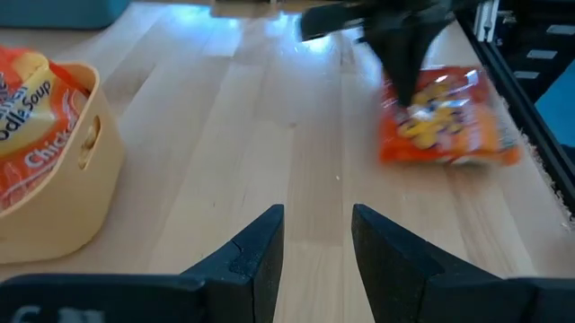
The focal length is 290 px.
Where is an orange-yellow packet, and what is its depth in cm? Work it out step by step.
Location: (450, 129)
Endpoints: (382, 112), (499, 116)
Span in pixels = sqrt((499 - 382)^2 + (116 - 112)^2) = 117 px
Physical span ≈ 10.5 cm
Distance = focal length * physical span / span in pixels = 290 * 10.5 / 117 = 26.0 cm
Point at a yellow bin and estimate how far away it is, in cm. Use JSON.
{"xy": [50, 223], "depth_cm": 18.0}
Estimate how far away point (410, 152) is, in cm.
25.5
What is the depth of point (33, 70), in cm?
19.4
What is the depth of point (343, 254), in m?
0.22
